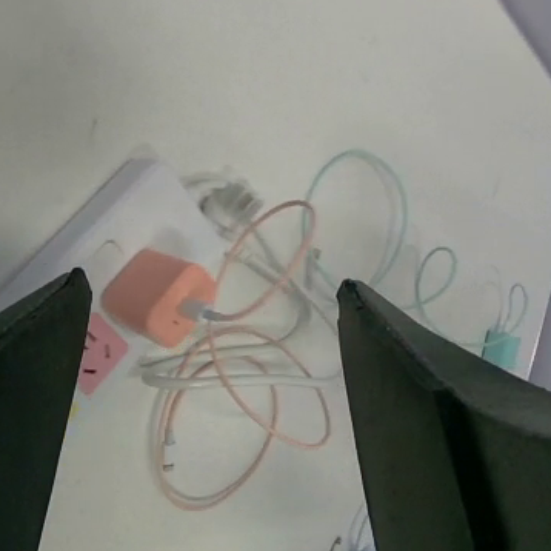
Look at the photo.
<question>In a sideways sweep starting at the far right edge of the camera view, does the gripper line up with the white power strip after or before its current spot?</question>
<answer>after</answer>
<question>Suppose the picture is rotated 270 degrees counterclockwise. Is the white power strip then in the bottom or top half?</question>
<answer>top</answer>
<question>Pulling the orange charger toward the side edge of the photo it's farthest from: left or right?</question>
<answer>right</answer>
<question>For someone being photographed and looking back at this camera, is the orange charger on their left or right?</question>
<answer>right</answer>
